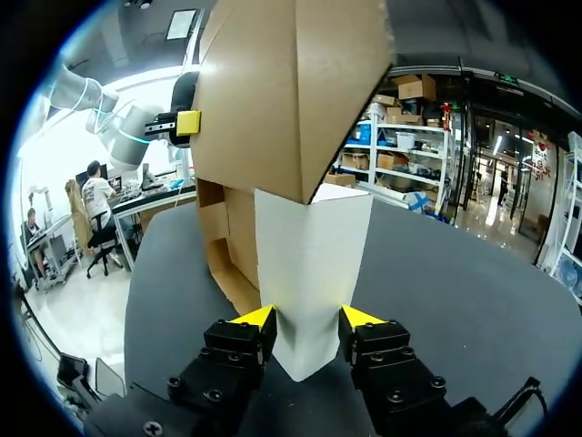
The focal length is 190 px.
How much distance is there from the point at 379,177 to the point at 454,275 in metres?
2.96

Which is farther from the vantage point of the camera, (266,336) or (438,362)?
(438,362)

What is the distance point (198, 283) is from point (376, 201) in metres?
0.58

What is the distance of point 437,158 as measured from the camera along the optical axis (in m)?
2.03

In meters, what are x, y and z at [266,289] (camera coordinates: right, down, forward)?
(-0.022, 0.033, 0.107)

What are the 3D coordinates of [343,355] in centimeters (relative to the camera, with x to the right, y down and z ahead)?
(3.4, 10.7, 14.2)

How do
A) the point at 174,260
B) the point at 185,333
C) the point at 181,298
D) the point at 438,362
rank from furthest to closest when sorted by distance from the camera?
the point at 174,260
the point at 181,298
the point at 185,333
the point at 438,362

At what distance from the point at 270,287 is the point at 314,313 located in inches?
1.11

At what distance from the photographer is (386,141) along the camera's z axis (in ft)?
8.22

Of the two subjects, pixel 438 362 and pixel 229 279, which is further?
pixel 229 279

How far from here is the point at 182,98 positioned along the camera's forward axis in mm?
171

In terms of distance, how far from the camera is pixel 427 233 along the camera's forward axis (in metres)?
0.38

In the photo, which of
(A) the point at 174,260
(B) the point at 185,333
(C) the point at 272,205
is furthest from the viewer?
(A) the point at 174,260

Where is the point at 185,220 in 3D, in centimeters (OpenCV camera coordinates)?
(-31.9, -3.3, 44.1)

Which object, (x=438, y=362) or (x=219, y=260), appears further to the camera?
(x=219, y=260)

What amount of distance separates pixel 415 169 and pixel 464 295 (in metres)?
2.71

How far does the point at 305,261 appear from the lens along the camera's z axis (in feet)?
0.25

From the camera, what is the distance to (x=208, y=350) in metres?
0.07

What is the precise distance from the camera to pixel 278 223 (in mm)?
84

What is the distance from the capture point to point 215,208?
0.757 feet

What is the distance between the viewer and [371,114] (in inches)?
94.56

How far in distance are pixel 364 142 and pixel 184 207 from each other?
289.5 cm

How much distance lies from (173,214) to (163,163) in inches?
89.33
